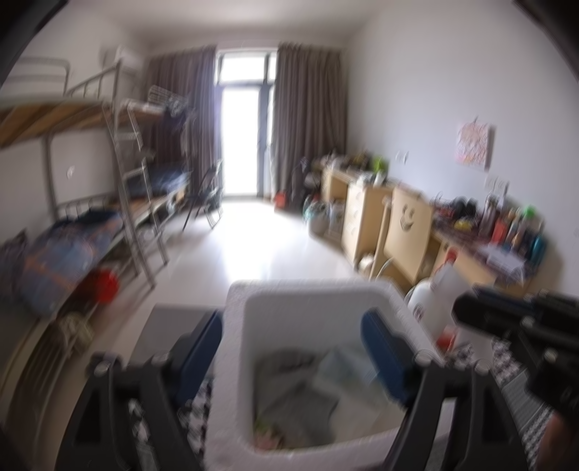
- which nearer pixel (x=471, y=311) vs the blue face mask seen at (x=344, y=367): Pixel (x=471, y=311).
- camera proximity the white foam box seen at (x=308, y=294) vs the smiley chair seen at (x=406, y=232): The white foam box.
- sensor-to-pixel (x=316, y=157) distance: 136 inches.
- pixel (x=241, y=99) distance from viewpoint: 121 inches.
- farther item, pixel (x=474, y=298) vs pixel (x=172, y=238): Pixel (x=172, y=238).
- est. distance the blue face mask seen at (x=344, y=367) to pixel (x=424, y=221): 36 inches.
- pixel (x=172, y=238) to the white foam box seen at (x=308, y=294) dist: 99 inches.
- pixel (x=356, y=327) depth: 9 inches.
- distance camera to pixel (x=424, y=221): 36 inches.
